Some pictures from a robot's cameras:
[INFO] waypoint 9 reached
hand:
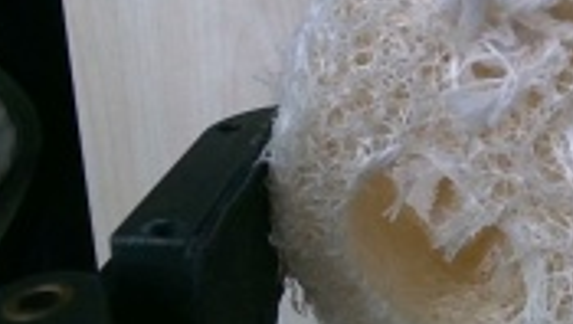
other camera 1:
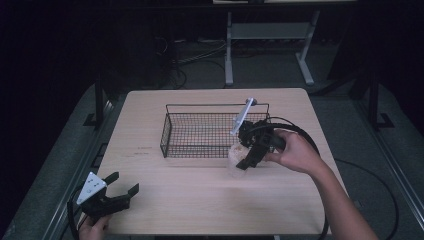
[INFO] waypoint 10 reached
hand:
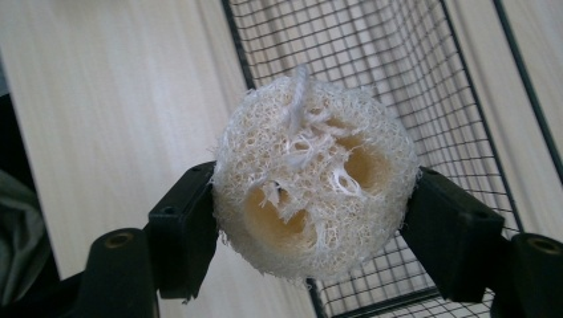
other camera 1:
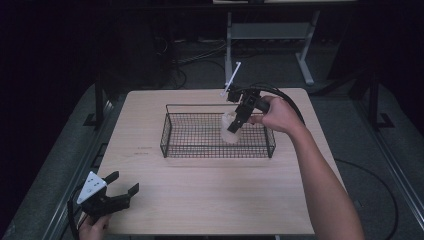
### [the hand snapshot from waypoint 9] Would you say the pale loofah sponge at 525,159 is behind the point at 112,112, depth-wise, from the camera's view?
No

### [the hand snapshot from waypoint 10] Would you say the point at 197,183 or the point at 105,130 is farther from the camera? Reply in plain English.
The point at 105,130 is further away.

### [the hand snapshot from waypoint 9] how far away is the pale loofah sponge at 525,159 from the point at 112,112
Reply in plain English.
It's about 238 millimeters.

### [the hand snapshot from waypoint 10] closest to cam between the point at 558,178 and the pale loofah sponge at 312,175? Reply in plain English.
The pale loofah sponge at 312,175 is nearer.

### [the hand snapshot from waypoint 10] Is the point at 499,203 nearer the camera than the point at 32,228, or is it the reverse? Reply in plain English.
It's the point at 499,203.

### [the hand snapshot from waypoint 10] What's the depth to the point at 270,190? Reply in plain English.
Somewhere near 73 millimeters.

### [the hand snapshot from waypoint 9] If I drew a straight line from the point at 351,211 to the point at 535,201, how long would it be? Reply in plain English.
My estimate is 19 millimeters.

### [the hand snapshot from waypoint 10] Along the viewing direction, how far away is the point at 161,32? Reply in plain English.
Roughly 290 millimeters from the viewpoint.

